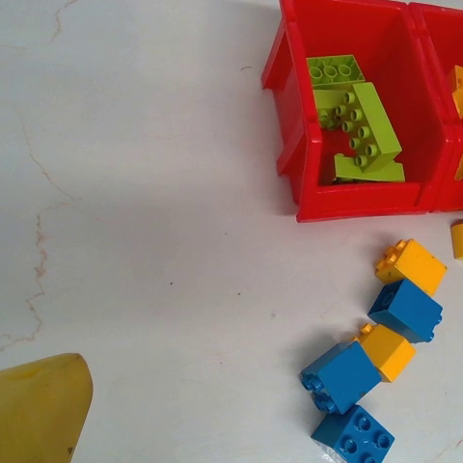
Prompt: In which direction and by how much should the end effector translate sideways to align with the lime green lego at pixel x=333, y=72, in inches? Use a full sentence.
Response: Lining my fingers up with the lime green lego at pixel x=333, y=72 takes a sideways move of 2.0 in right.

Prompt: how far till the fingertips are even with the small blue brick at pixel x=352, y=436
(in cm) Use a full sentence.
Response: Counting only the direction the gripper points, the small blue brick at pixel x=352, y=436 is ahead of the jaw tips by 8.7 cm.

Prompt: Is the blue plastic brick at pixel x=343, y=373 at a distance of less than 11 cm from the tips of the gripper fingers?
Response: nope

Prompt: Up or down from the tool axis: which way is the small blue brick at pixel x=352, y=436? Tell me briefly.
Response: Move down.

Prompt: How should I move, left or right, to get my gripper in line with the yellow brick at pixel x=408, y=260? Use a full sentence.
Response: Compared with the jaws, the yellow brick at pixel x=408, y=260 is off to the right.

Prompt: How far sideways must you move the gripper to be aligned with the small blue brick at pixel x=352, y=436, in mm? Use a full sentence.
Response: Measured left/right from the fingertips, the small blue brick at pixel x=352, y=436 sits 48 mm right.

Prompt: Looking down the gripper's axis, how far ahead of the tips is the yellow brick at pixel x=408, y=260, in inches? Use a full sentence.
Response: Moving straight along its axis, the tool tip reaches the level of the yellow brick at pixel x=408, y=260 after 7.4 in.

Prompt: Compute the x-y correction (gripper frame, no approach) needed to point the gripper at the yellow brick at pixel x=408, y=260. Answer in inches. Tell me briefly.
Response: Move 4.1 in right and 3.0 in down.

